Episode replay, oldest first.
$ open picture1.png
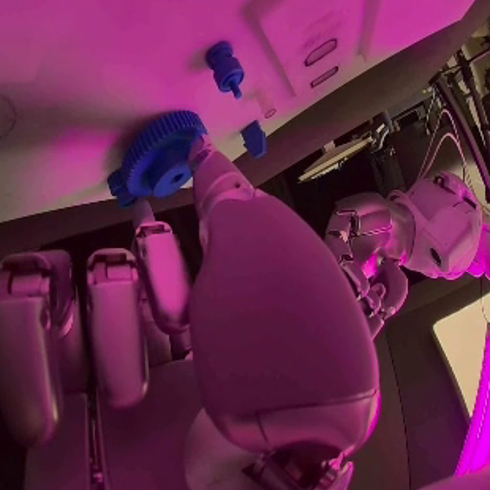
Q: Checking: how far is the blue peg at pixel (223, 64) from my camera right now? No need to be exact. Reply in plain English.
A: 8 cm, roughly.
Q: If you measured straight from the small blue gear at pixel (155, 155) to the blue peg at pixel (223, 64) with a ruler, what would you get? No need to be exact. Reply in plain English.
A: Just about 6 cm.
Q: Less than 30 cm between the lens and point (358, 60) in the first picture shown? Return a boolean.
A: True
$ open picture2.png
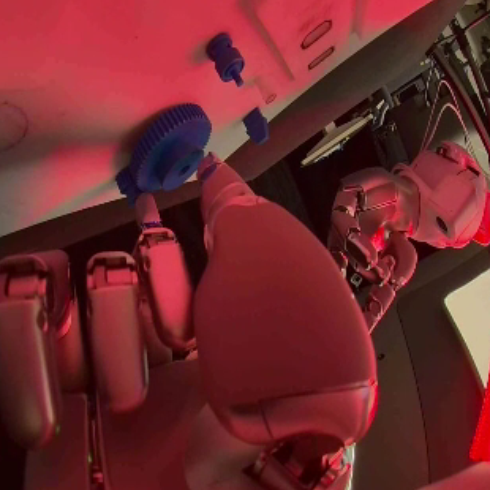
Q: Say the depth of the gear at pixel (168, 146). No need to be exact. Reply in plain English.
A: It's roughly 12 cm from the lens.
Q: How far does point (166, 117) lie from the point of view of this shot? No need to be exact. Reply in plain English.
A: Close to 11 cm.
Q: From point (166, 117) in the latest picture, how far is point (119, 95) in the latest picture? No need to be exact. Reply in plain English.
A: Best guess: 3 cm.
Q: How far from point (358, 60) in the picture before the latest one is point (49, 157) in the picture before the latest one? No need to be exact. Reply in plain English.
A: ~23 cm
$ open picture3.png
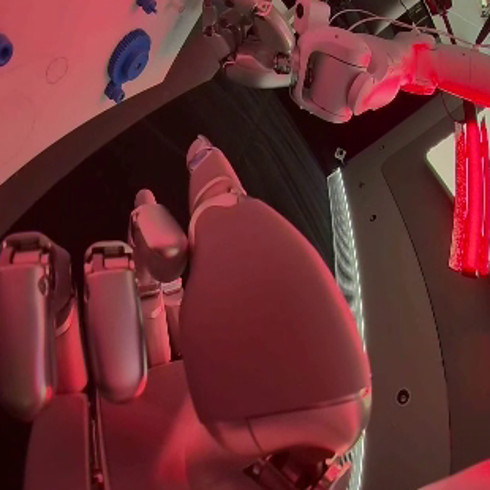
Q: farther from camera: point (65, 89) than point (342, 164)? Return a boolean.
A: False
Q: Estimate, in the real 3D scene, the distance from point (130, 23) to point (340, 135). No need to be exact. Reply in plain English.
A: Approximately 322 cm.
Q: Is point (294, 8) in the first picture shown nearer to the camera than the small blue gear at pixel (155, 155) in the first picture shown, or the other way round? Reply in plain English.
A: Point (294, 8) in the first picture shown sits closer.
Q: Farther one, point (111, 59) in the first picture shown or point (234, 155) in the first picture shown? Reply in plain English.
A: Point (234, 155) in the first picture shown is the farther one.
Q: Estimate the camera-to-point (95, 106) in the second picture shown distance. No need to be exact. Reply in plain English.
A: Estimated at 7 cm.
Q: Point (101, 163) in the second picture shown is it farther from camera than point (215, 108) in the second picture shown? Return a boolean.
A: False
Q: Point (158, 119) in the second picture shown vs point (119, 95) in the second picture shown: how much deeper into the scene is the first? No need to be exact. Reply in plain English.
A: It's 3 cm deeper.
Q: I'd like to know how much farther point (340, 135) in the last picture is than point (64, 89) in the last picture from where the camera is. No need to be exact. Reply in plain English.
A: by 266 cm
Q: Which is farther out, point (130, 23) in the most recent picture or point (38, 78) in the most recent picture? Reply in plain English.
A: I'd go with point (130, 23) in the most recent picture.
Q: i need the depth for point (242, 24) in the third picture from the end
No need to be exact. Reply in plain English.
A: 8 cm.
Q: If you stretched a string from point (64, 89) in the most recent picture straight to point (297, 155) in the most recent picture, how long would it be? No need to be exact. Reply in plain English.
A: Straight line: 238 cm.
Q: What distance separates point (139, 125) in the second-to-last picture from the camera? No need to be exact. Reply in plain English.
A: I'd estimate 10 cm.
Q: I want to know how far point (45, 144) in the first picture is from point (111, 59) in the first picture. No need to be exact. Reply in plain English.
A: Just about 5 cm.
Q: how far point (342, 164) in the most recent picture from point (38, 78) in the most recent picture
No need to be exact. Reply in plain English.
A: Just about 336 cm.
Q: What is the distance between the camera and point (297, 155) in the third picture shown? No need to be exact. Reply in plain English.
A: Approximately 228 cm.
